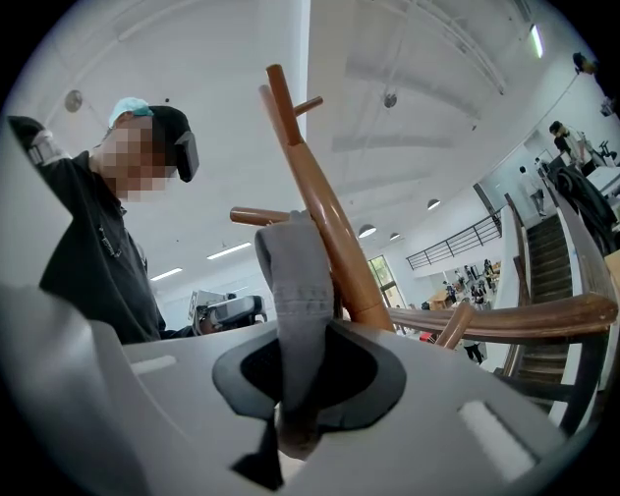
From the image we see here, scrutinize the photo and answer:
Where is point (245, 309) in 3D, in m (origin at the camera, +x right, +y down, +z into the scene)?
(-0.095, 0.091, 0.198)

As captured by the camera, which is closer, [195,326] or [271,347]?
[271,347]

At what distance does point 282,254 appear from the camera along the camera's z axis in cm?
9.1

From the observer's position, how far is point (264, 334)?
0.076 meters

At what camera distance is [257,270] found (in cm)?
462.2

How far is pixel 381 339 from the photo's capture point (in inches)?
2.71

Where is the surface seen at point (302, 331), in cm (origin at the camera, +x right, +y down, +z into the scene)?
(-0.5, 4.9, 8.0)

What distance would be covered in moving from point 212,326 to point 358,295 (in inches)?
10.43

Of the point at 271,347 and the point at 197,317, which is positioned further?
the point at 197,317

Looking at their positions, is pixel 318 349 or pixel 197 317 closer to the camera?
pixel 318 349

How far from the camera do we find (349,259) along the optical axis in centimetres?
11.2

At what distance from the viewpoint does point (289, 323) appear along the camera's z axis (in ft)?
0.264

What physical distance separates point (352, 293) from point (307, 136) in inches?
39.54

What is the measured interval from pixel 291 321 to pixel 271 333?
1.3cm

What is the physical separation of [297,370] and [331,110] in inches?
41.75

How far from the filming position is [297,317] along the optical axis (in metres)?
0.081

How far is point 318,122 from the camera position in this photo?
724mm
